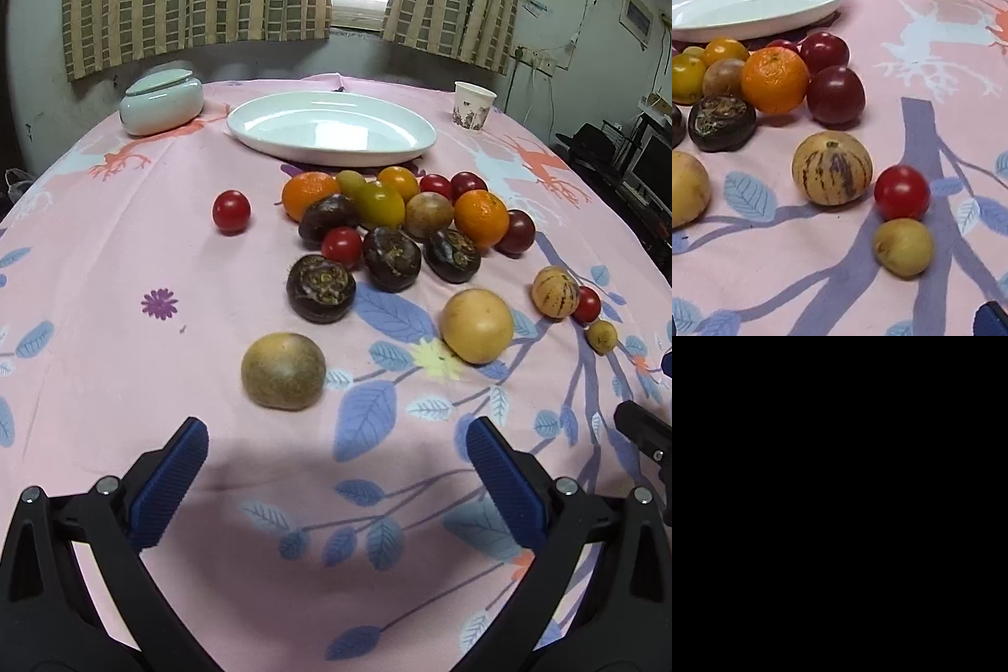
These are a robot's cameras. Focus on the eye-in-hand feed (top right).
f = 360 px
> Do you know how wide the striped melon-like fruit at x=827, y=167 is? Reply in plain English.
4.1 cm
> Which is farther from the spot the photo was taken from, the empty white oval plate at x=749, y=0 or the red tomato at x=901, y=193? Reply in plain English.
The empty white oval plate, it's more distant.
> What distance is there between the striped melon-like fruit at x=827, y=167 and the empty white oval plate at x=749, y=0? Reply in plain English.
Best guess: 36.6 cm.
